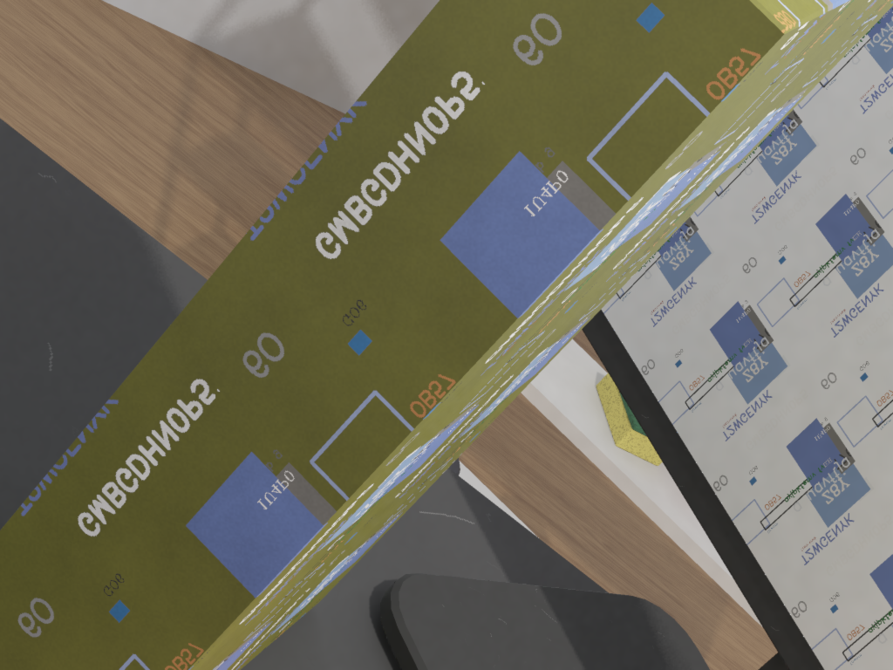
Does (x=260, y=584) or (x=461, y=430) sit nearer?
(x=260, y=584)

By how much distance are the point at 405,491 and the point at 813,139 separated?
0.719ft

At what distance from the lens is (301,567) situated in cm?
48.4

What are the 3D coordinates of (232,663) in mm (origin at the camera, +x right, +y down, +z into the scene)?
(-60, 92, 571)

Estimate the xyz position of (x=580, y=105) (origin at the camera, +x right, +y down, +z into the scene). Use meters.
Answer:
(0.026, -0.044, 0.392)

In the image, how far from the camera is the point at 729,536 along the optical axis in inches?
27.45

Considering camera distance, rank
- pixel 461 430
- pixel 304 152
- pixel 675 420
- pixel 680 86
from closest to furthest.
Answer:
pixel 680 86 < pixel 461 430 < pixel 675 420 < pixel 304 152

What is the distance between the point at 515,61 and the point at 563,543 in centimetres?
243.4

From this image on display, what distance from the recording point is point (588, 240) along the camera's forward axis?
0.40 metres

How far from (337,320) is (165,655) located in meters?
0.09

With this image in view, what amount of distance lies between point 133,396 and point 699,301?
317 mm

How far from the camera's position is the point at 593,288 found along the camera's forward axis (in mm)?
515

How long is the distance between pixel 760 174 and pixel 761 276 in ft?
0.12

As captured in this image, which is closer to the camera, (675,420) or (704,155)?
(704,155)

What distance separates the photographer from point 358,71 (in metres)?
3.28

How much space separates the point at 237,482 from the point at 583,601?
13.82 inches

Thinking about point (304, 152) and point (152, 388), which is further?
point (304, 152)

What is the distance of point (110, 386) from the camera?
2.274ft

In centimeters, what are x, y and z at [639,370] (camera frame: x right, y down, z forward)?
(7.0, 1.3, 73.4)

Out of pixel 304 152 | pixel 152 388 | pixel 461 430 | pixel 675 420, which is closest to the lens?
pixel 152 388

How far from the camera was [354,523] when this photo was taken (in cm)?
50.7

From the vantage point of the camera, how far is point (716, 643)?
2884 millimetres

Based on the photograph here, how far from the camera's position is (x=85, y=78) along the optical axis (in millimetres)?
2852
